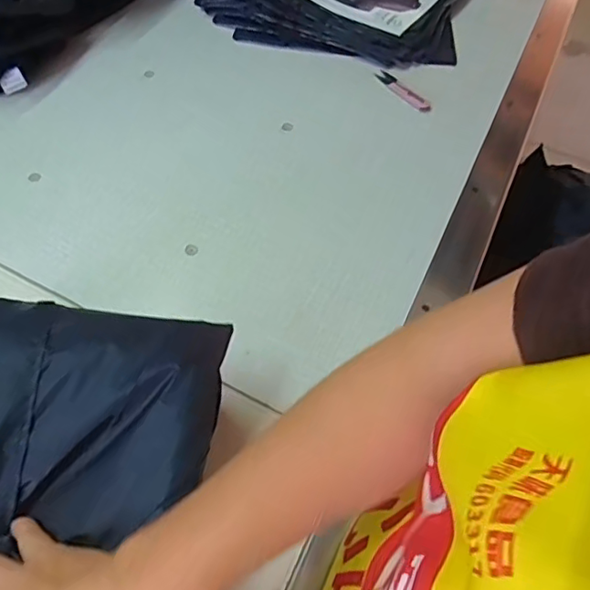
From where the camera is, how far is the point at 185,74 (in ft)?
2.515

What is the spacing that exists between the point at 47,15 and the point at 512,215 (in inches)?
35.23

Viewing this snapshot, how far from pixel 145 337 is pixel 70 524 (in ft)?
0.440

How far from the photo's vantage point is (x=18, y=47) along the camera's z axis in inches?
26.53

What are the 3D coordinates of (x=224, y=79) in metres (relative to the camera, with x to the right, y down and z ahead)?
(-0.102, -0.305, 0.765)

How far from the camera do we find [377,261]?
64.1cm

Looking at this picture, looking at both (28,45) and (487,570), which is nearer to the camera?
(487,570)

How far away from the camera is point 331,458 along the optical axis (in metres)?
0.302

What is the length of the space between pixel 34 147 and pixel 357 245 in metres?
0.417

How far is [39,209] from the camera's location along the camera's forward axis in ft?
1.984

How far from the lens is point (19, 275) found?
1.808 ft

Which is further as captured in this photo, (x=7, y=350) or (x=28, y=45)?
(x=28, y=45)

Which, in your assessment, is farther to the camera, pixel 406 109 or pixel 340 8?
pixel 340 8

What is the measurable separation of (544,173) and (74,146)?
933mm

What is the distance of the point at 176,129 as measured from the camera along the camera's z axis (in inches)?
27.66

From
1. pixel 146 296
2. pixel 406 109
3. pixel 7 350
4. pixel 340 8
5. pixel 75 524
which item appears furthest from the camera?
pixel 340 8

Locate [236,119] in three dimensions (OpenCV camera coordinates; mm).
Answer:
(-80, -234, 720)

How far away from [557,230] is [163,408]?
968mm

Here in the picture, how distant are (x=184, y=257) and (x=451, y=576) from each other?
452 millimetres

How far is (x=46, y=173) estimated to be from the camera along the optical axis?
635 millimetres

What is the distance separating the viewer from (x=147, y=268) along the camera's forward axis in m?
0.574

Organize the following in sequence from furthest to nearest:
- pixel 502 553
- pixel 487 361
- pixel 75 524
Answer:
1. pixel 75 524
2. pixel 487 361
3. pixel 502 553

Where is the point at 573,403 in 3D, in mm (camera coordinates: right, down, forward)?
(102, 40, 215)
